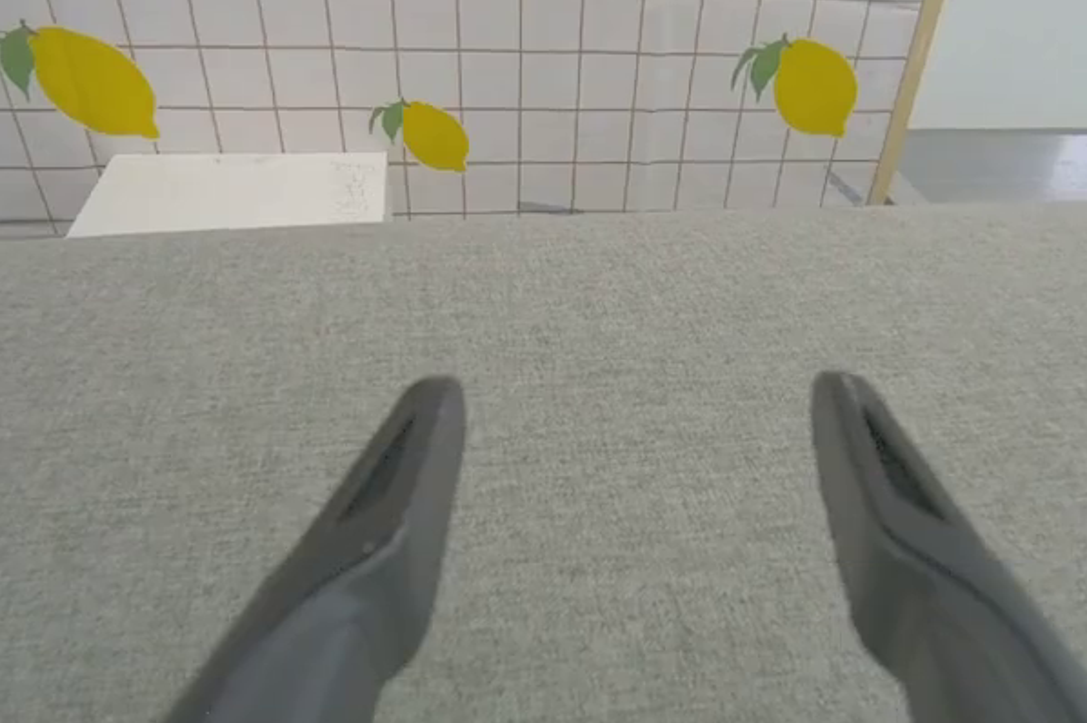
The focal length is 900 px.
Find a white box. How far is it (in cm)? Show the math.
Pixel: (233, 195)
Edges: (89, 196), (385, 181)
Apparent size = √((385 - 89)² + (196 - 181)²) = 296 px
True size ≈ 22.5 cm
Distance = focal length · true size / apparent size = 900 · 22.5 / 296 = 68.4 cm
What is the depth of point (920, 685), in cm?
9.5
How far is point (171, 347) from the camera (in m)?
0.216
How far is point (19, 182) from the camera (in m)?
0.736
